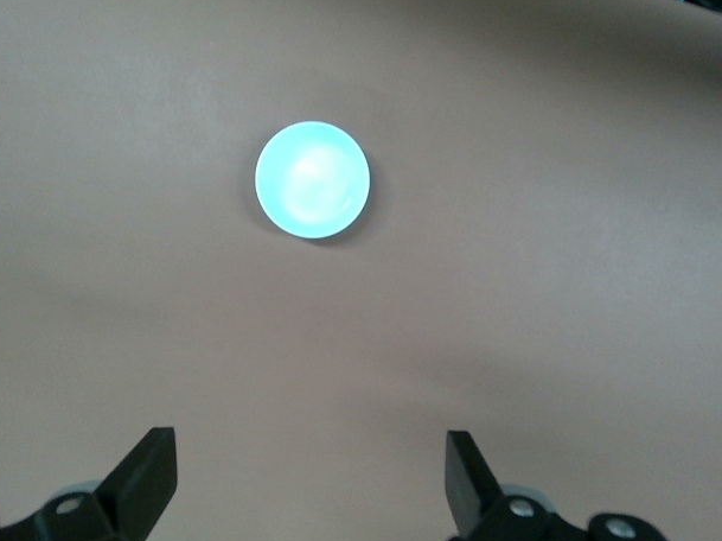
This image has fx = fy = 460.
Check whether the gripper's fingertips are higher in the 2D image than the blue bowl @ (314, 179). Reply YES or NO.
NO
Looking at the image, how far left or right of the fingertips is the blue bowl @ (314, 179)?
Left: 2.1 centimeters
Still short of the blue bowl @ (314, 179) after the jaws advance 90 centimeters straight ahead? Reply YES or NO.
NO
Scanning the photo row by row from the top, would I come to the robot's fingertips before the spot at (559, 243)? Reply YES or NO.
NO
